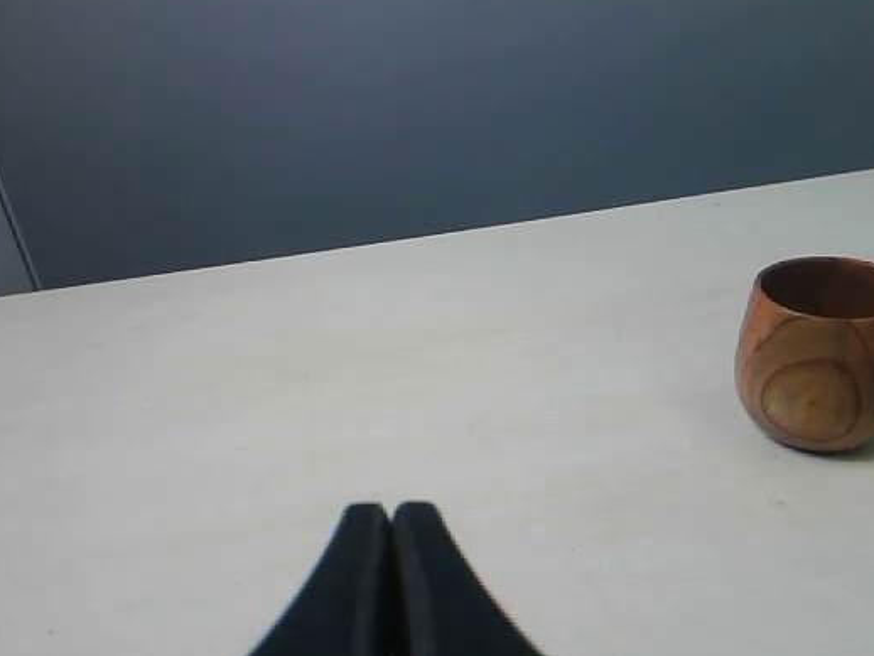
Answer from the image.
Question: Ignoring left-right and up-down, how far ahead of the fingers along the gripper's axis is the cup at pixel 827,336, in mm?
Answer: 239 millimetres

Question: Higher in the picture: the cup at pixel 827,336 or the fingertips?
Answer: the cup at pixel 827,336

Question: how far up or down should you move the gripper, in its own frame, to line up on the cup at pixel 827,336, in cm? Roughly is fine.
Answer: 5 centimetres down

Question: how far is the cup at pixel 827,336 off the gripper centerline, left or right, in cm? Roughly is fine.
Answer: 19 centimetres to the right

